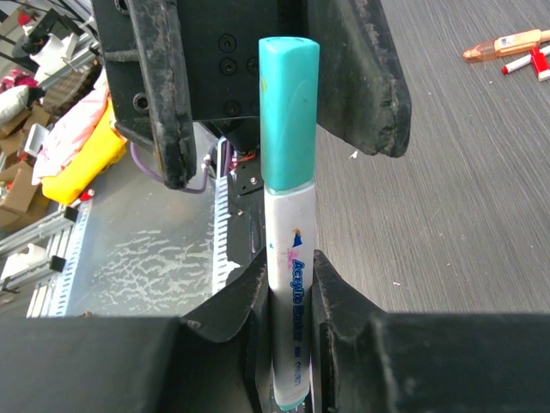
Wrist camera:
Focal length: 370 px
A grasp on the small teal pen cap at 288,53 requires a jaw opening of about 1.2 centimetres.
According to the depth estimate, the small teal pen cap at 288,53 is 6.9 centimetres from the camera.
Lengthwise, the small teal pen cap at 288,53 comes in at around 3.3 centimetres.
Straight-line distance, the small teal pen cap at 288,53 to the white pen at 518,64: 47.9 centimetres.
